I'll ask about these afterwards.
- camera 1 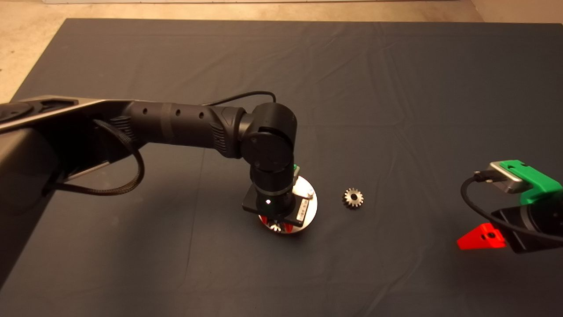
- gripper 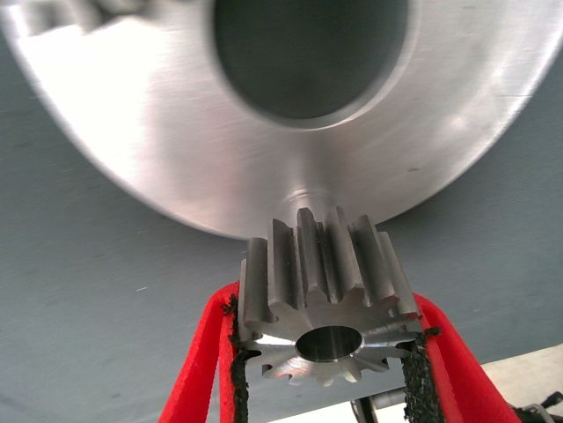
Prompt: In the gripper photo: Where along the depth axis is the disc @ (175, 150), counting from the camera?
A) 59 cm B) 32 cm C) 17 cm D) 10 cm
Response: D

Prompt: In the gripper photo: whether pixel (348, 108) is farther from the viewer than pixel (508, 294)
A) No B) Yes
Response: A

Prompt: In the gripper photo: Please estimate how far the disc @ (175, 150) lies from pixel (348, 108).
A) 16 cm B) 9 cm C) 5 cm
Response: C

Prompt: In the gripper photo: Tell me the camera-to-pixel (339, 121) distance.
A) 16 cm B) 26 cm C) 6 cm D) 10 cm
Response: D

